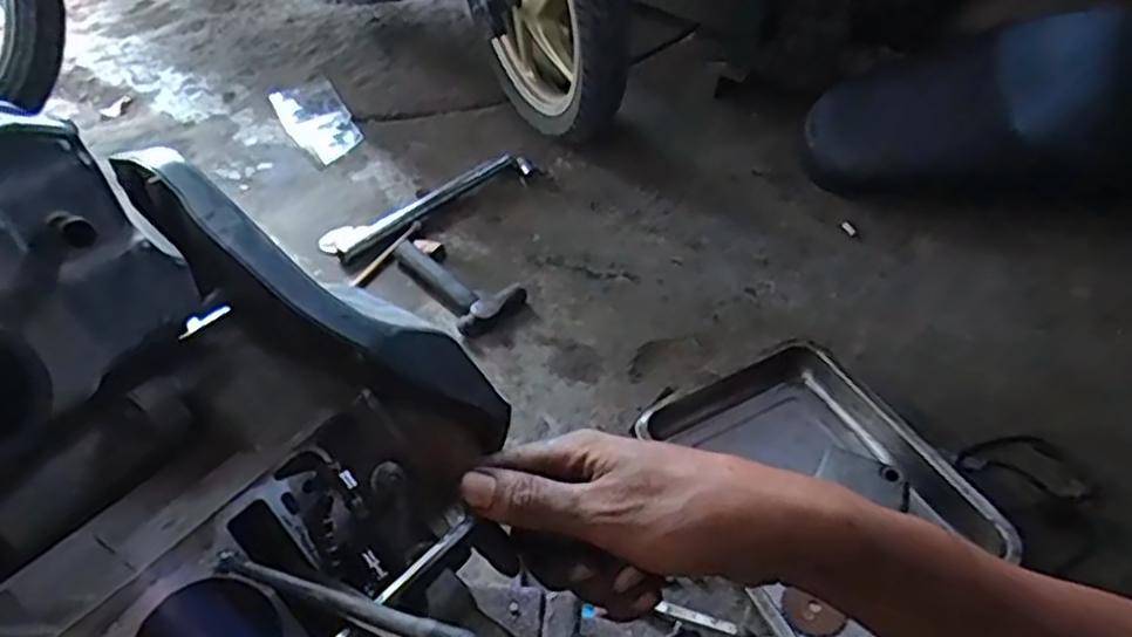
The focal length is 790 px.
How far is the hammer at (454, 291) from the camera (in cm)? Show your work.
Opposite edges: (392, 251), (524, 303)
Real span parallel to the image plane ≈ 20.3 cm
Apparent span = √((524 − 392)² + (303 − 251)²) = 142 px
Depth = focal length × real span ÷ apparent span = 790 × 20.3 ÷ 142 = 112.9 cm
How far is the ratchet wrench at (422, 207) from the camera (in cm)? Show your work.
Opposite edges: (326, 254), (524, 157)
Real span parallel to the image plane ≈ 34.6 cm
Apparent span = √((524 − 326)² + (254 − 157)²) = 220 px
Depth = focal length × real span ÷ apparent span = 790 × 34.6 ÷ 220 = 124.2 cm
